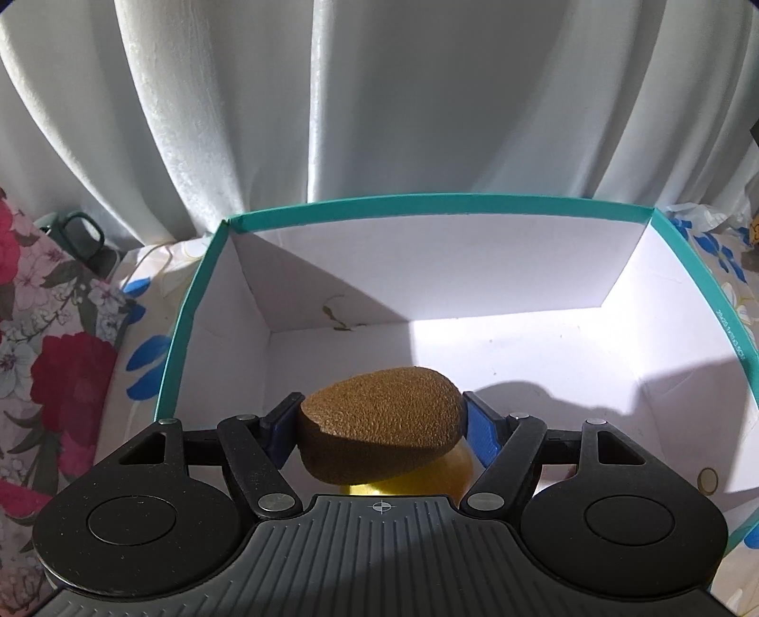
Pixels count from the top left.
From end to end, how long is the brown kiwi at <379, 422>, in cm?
6.0 cm
